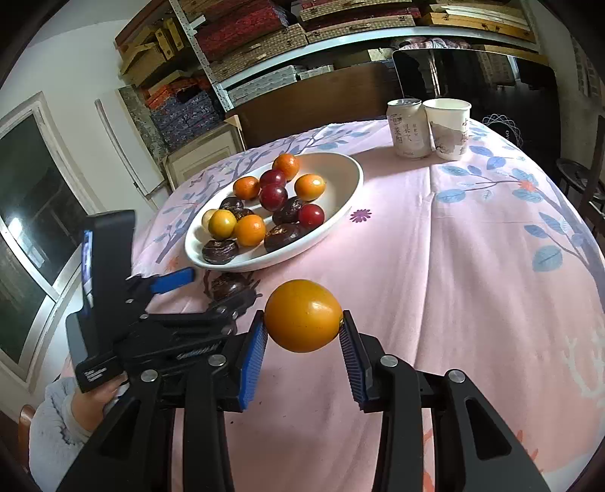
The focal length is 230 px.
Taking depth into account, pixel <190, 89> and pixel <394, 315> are 70.2 inches apart.
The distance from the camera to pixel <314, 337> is 4.0 inches.
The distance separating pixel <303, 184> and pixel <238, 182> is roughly 4.9 inches.
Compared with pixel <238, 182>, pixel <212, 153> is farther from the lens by 33.2 inches.
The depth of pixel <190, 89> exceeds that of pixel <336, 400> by 40.3 inches.
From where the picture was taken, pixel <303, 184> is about 11.2 inches away.
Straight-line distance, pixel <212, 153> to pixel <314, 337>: 54.4 inches.
